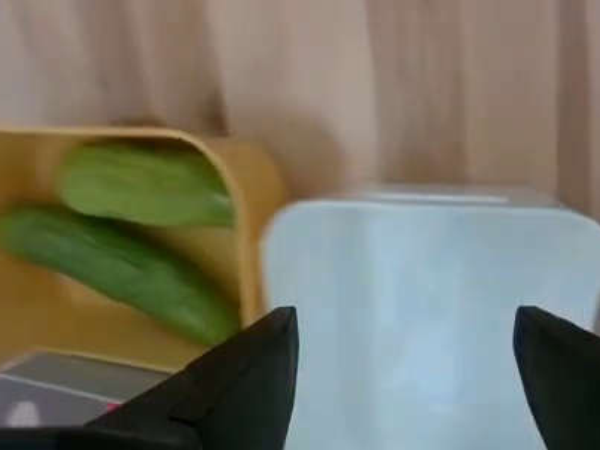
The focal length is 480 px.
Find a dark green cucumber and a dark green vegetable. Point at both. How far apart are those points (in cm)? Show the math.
Dark green cucumber: at (70, 243), depth ~ 28.3 cm
Dark green vegetable: at (157, 188), depth ~ 25.3 cm
Offset across the image ~ 7.0 cm
Depth offset = 28.3 - 25.3 = 3.0 cm
Straight-line distance = sqrt(offset across the image**2 + depth offset**2) = sqrt(7.0**2 + 3.0**2) = 7.6 cm
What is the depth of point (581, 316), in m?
0.187
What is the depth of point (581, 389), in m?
0.079
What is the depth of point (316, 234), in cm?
19.9
